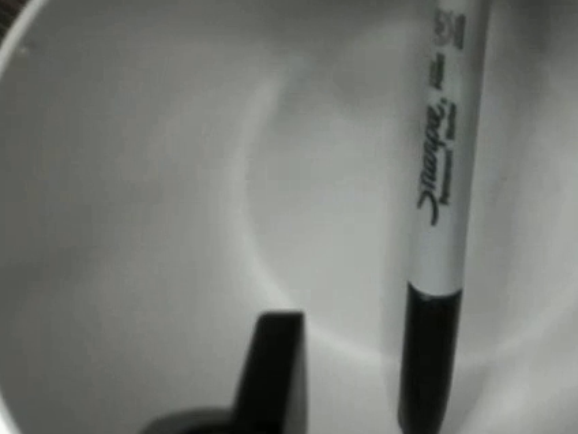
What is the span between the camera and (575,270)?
0.794ft

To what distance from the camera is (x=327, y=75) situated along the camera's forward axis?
23.8cm

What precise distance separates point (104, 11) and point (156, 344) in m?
0.083

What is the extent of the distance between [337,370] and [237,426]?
0.139 meters

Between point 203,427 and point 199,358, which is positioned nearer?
point 203,427

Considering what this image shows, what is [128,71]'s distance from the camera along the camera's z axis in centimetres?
20.8

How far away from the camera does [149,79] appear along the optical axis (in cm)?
21.5

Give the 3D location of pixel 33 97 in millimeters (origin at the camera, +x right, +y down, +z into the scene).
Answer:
(-47, -22, 191)

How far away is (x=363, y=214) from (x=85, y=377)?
7.7cm

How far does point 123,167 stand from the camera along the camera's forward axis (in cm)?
22.5

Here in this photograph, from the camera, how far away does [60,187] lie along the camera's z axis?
212mm

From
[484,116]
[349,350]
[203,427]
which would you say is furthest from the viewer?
[349,350]

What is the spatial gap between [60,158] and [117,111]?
0.052ft

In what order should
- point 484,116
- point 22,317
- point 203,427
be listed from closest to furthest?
point 203,427 → point 22,317 → point 484,116

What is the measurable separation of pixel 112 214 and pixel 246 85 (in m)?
0.043

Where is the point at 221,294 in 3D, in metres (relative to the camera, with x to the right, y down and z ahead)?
(-0.016, 0.019, 0.249)

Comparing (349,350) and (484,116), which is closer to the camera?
(484,116)

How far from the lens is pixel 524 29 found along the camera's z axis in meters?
0.223

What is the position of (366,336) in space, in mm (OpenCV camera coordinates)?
(20, 31, 258)

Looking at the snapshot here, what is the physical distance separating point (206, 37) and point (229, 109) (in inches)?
0.98

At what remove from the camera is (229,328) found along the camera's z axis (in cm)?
25.0

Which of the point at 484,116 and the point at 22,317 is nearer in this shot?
the point at 22,317

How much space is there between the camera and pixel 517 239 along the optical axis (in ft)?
0.798
